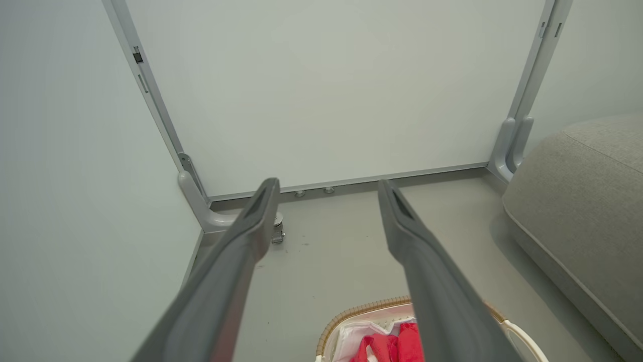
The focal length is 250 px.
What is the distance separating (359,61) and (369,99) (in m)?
0.100

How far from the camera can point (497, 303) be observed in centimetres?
51.8

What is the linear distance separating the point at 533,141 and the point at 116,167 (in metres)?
1.114

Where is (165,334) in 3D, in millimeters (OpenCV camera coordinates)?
(-34, 35, 51)

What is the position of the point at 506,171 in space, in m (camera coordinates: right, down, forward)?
(0.597, -0.005, 0.781)

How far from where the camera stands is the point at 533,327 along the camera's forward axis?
1.548 feet

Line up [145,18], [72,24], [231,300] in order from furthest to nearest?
[145,18] > [72,24] > [231,300]

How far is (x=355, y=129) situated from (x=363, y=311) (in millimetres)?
455

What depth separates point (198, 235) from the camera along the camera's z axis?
1.995ft

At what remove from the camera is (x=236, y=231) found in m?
0.079

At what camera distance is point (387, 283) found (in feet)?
1.882

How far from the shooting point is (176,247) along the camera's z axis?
50.5 cm

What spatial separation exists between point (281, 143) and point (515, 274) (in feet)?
2.196

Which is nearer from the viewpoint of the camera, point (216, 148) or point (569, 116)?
point (216, 148)

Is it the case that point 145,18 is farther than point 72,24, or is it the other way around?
point 145,18

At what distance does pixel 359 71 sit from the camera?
597mm

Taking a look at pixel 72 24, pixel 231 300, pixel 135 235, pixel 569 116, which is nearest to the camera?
pixel 231 300

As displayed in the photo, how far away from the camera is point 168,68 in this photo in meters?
0.531

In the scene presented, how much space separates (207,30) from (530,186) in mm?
763

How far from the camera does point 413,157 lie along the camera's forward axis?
2.520ft

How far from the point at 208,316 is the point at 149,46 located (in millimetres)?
635

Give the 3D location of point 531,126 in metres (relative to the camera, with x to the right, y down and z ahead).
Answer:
(0.662, -0.145, 0.754)

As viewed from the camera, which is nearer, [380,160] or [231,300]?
[231,300]
